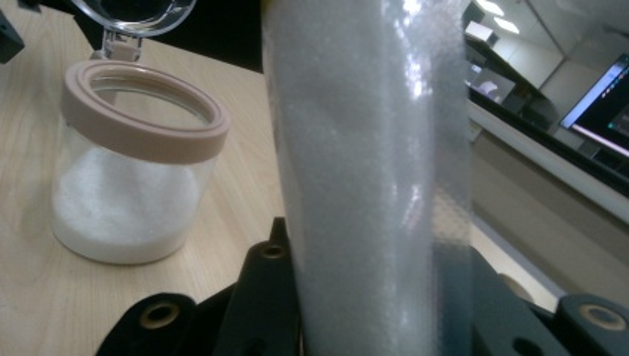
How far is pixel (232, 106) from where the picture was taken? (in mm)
434
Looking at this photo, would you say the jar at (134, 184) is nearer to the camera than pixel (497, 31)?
Yes
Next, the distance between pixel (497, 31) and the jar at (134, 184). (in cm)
321.4
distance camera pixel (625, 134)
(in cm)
212.1
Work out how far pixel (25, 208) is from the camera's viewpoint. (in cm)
18.5
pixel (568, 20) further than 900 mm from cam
Yes
